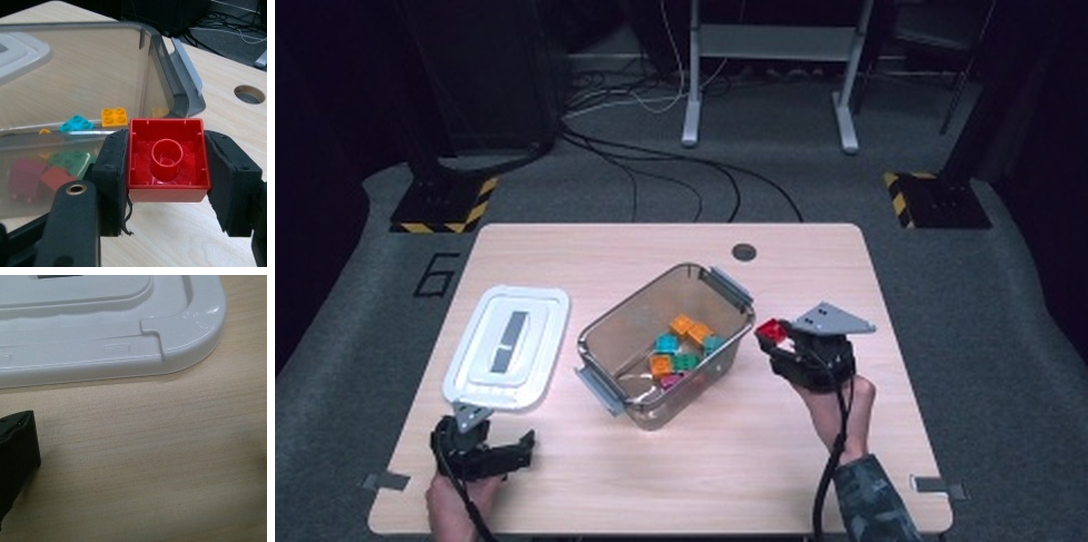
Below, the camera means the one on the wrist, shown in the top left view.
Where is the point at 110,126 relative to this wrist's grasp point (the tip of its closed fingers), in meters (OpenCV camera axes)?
(-0.042, -0.015, 0.188)

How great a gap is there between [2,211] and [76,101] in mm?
149

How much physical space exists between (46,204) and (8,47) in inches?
6.56

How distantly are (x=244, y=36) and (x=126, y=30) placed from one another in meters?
1.968

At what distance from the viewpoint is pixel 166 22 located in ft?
5.753

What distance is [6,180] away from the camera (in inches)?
7.11

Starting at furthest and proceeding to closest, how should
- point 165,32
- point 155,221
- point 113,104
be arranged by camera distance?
1. point 165,32
2. point 113,104
3. point 155,221

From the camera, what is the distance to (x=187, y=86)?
0.189 metres

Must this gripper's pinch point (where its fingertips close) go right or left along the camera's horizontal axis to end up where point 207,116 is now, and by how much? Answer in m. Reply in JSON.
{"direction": "right", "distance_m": 0.094}

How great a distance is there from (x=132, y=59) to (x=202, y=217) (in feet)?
0.615

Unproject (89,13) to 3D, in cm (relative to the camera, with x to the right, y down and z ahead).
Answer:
(-10.5, -28.8, 58.4)

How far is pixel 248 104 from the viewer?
1.201 feet

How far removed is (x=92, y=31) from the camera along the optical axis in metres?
0.257

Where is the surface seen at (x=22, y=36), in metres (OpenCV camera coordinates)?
(-0.113, -0.100, 0.253)

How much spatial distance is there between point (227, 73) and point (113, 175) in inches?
16.32

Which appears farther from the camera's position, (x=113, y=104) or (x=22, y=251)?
(x=113, y=104)

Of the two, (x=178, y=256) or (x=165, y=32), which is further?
(x=165, y=32)

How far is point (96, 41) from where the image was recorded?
0.263 meters

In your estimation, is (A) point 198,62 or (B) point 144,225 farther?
(A) point 198,62

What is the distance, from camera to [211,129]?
331mm

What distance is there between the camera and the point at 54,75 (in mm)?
286

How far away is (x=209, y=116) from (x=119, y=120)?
13.7 centimetres

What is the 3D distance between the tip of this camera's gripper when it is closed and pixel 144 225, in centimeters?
15.5

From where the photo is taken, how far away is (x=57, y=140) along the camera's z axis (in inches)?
5.67

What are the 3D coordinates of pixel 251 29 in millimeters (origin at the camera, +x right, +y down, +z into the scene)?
(987, -866, 1952)

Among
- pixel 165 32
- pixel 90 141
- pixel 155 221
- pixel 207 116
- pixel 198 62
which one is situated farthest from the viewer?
pixel 165 32

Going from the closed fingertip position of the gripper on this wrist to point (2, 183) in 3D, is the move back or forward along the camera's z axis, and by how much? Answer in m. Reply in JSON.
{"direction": "forward", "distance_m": 0.071}
